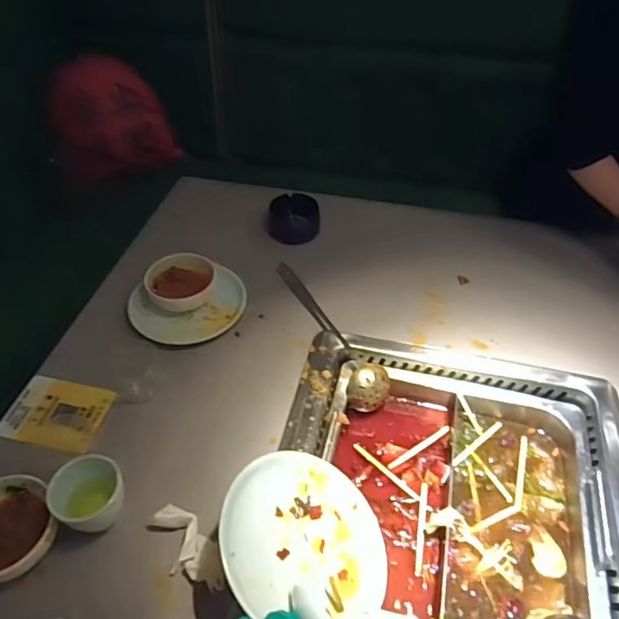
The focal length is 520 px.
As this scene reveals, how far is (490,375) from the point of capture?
2.482ft

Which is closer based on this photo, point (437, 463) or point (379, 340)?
point (437, 463)

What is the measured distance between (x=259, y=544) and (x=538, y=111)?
99.9 centimetres

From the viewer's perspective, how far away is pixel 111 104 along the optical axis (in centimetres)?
161.2

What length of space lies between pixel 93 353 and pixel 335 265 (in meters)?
0.419

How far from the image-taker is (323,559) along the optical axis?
52.0cm

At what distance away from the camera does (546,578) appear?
24.20 inches

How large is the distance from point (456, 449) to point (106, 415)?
19.08 inches

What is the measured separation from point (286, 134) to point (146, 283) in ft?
3.996

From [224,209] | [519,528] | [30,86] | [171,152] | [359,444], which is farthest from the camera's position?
[171,152]

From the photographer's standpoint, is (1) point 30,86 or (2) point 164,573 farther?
(1) point 30,86

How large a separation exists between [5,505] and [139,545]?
6.29 inches

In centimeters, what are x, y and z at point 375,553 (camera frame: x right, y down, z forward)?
(6.8, 25.3, 54.1)

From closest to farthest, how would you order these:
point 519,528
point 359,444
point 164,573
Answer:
point 164,573, point 519,528, point 359,444

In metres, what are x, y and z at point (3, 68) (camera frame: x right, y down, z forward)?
(-0.847, -0.666, 1.444)

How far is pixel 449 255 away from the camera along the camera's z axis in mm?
942

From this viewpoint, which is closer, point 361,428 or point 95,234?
point 361,428

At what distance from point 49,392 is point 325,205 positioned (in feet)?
2.092

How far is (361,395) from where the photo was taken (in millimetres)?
728

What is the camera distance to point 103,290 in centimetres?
83.8

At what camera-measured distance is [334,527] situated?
0.547 m

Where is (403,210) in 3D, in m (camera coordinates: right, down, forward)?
(0.192, -0.203, 1.072)

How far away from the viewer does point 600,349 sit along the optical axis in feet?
2.632
